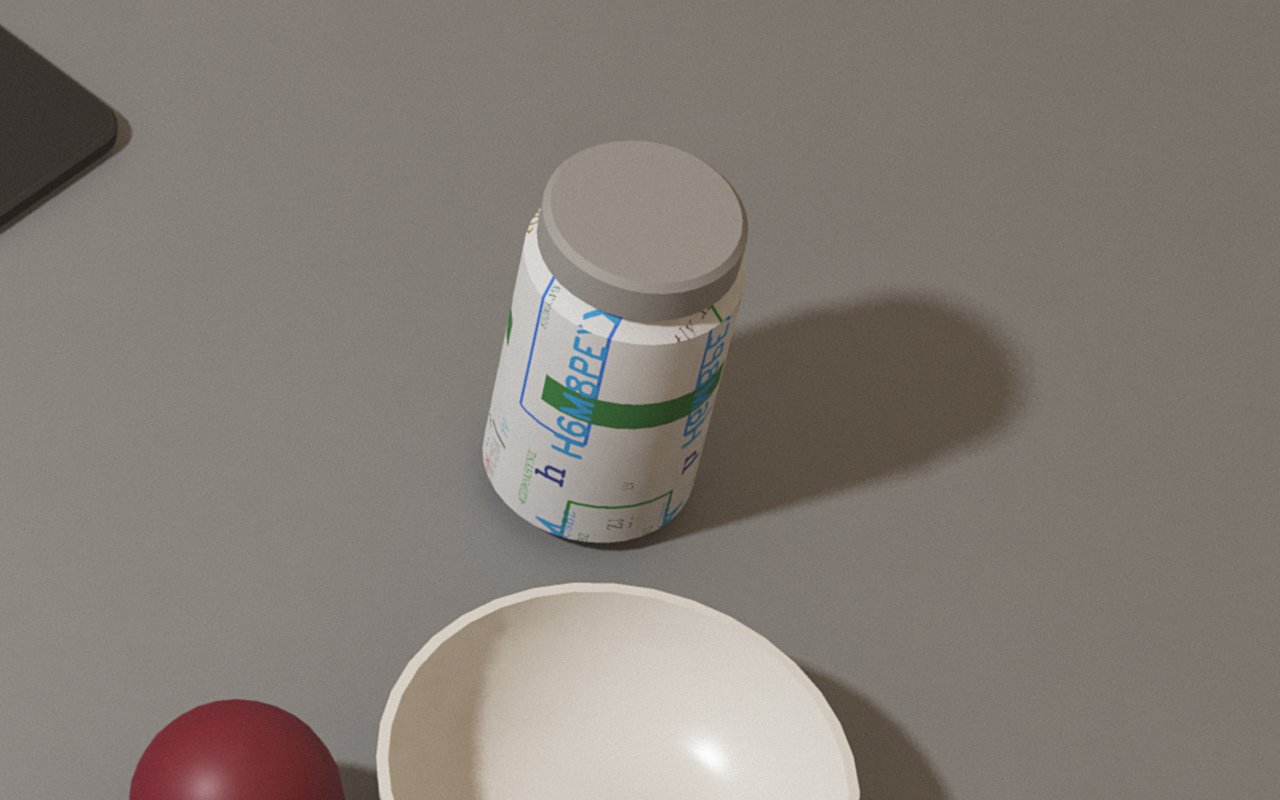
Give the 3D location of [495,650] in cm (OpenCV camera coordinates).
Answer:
(-3.9, 6.8, 131.5)

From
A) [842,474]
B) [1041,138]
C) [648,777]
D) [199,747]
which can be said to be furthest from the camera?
[1041,138]

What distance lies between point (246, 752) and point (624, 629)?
0.427 ft

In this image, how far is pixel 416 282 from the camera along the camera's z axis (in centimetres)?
143.6

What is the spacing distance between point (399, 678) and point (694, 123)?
0.278 meters

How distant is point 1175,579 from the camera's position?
55.39 inches

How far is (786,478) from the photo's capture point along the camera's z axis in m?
1.409

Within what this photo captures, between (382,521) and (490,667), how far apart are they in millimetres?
77

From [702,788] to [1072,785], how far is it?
0.108 m

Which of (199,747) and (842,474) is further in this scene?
(842,474)

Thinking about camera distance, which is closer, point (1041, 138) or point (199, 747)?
point (199, 747)

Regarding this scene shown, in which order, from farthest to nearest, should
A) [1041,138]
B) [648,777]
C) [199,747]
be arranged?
[1041,138] → [648,777] → [199,747]

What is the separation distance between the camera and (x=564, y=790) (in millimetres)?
1316

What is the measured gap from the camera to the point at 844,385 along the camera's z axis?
1436 millimetres

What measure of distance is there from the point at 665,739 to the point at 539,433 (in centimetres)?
9.3

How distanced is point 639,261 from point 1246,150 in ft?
0.987

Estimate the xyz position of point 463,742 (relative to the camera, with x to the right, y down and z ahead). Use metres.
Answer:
(-0.048, 0.093, 1.311)

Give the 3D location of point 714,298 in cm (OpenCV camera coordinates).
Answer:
(2.0, -2.8, 131.2)

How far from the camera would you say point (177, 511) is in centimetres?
136.4

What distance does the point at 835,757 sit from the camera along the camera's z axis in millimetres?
1296

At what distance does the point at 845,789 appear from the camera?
1287 millimetres

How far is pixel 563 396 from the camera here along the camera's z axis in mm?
1332
